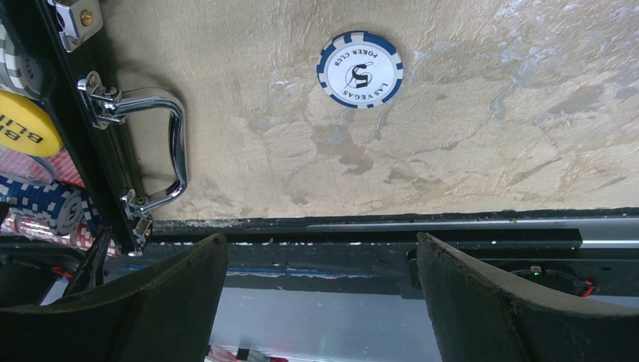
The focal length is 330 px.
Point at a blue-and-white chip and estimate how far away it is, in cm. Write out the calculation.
Pixel: (360, 67)
Opposite edges: (320, 56), (400, 83)
Size in the image = sqrt((400 - 320)**2 + (83 - 56)**2) = 84 px
True size ~ 4.0 cm
Distance = focal length * true size / size in the image = 330 * 4.0 / 84 = 15.7 cm
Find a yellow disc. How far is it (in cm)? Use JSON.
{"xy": [29, 136], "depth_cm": 17.2}
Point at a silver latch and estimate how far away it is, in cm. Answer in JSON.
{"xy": [78, 30], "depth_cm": 12.6}
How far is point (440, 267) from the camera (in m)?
0.12
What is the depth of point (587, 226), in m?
0.24
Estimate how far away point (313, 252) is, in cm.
32.1
